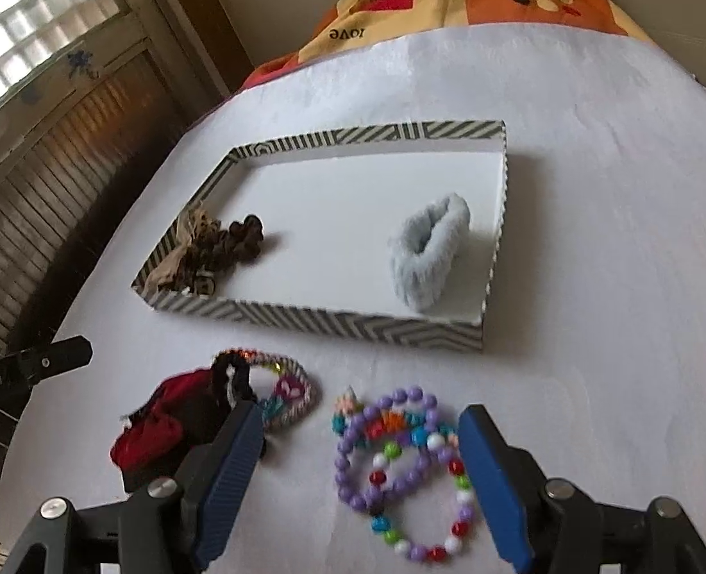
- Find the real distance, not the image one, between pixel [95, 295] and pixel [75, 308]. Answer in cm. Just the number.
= 4.5
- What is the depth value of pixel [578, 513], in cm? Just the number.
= 6.1
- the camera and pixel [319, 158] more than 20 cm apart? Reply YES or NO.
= YES
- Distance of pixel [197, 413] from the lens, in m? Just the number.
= 0.233
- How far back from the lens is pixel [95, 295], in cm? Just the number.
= 43.7
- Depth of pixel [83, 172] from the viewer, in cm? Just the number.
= 54.6
